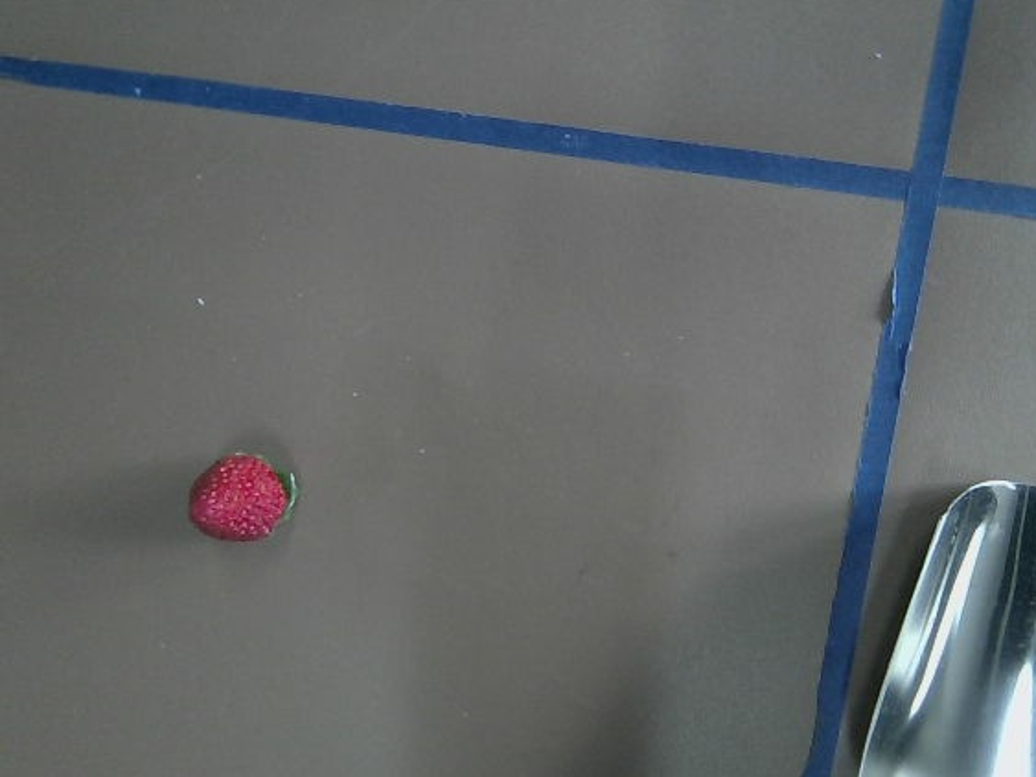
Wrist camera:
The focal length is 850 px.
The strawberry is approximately 3.2 cm in width.
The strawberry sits 29.3 cm from the camera.
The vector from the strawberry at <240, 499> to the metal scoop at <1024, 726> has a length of 26.8 cm.
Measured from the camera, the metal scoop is 26.9 cm away.
